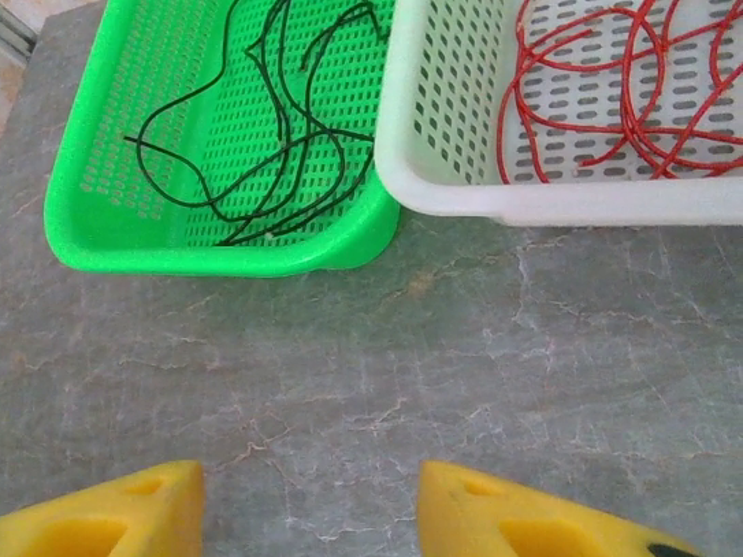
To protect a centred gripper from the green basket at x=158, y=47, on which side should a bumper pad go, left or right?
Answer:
left
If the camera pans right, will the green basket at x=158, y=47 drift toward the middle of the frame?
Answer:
no
